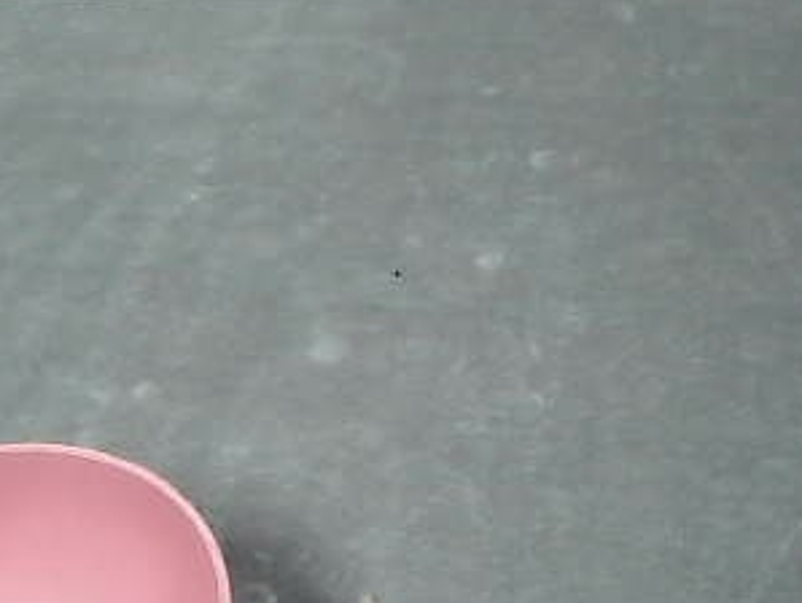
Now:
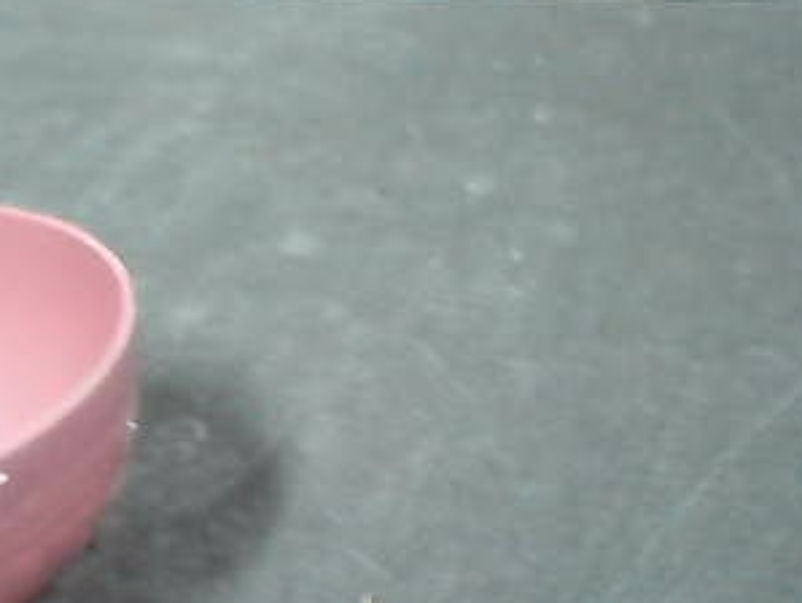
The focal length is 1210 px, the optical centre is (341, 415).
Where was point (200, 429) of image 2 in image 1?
[269, 596]
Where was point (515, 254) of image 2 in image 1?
[533, 350]
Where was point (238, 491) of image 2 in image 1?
out of view
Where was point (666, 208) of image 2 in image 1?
[670, 279]
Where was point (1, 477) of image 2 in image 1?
out of view
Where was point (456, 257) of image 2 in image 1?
[478, 357]
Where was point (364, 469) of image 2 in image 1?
out of view
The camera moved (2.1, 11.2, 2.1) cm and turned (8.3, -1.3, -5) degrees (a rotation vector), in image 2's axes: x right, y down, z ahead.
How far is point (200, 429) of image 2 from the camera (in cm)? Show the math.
Match in image 1: (269, 596)
Lens distortion: small
With the camera's turn undone = (269, 596) rotated by (-8.3, 1.3, 5) degrees = (271, 774)
Disparity in y = 774 - 429 = 345 px
Pixels from centre = 774 - 415 = 359 px
Depth = (focal length * move down - pixels from centre * move ahead) / disparity = (1210 * 11.2 - 359 * 2.1) / 345 = (13552 - 753.9) / 345 = 12798.1 / 345 = 37.1 cm
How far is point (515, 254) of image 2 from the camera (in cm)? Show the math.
Match in image 1: (533, 350)
Lens distortion: small
With the camera's turn undone = (533, 350) rotated by (-8.3, 1.3, 5) degrees = (559, 544)
Disparity in y = 544 - 254 = 290 px
Pixels from centre = 544 - 415 = 129 px
Depth = (focal length * move down - pixels from centre * move ahead) / disparity = (1210 * 11.2 - 129 * 2.1) / 290 = (13552 - 270.9) / 290 = 13281.1 / 290 = 45.8 cm
